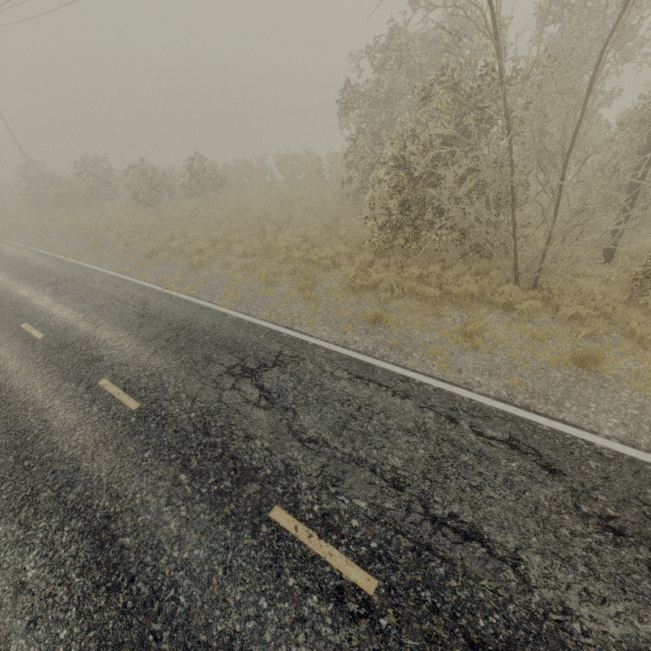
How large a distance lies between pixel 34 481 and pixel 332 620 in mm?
5971

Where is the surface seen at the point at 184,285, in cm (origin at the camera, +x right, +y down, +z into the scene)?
(-531, -151, 1226)

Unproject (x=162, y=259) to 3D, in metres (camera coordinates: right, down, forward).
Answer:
(-7.38, -2.97, 14.71)

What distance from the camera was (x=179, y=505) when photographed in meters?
5.25

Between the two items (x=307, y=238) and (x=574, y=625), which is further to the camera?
(x=307, y=238)

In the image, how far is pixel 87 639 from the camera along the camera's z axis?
4105 millimetres

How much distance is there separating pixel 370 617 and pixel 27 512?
19.5 ft

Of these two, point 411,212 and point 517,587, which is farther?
point 411,212

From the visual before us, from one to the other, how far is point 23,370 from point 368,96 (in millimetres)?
15086

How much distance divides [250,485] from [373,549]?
2137 millimetres

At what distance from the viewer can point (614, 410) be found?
5711 millimetres

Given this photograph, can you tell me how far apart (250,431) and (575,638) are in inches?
199

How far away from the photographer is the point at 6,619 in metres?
4.43

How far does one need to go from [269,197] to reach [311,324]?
13743 millimetres

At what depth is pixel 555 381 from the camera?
6367 millimetres

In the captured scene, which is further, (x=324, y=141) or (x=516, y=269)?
(x=324, y=141)

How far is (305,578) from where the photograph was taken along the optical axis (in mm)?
4219

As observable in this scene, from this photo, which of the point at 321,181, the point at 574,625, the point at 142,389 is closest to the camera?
the point at 574,625

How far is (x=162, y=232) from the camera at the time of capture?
17.3 metres

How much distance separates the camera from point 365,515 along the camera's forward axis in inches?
185

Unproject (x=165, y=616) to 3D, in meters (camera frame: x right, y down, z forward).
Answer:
(-2.04, 3.71, 4.14)

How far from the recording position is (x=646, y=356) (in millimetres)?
6523

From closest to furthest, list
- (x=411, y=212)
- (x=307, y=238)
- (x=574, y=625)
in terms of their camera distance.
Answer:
(x=574, y=625), (x=411, y=212), (x=307, y=238)
